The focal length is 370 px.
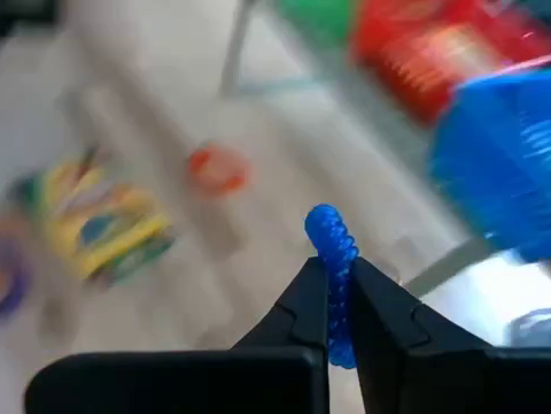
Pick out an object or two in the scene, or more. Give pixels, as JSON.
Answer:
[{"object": "blue band", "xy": [332, 259]}]

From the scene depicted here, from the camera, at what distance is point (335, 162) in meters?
0.42

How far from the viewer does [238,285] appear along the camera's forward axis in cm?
31.1

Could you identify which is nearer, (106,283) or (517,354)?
(517,354)

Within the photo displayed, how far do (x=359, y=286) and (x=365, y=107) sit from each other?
0.21 m

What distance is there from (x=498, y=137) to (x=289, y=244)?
202mm

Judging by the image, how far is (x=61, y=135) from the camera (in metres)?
0.35

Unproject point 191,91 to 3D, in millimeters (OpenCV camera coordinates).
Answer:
(-94, -130, 427)

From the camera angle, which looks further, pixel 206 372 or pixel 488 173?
pixel 488 173

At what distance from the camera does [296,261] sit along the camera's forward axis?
338 millimetres

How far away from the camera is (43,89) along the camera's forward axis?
0.37m

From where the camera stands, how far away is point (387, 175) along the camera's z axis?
436mm

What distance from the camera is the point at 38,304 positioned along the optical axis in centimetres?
26.7

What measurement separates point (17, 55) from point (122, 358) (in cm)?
45.7

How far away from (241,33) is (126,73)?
0.442 ft

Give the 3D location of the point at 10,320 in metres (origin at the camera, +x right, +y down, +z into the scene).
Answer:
(-0.173, 0.074, 0.258)

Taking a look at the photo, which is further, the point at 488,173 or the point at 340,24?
the point at 340,24

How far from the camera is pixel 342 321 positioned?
9.2cm
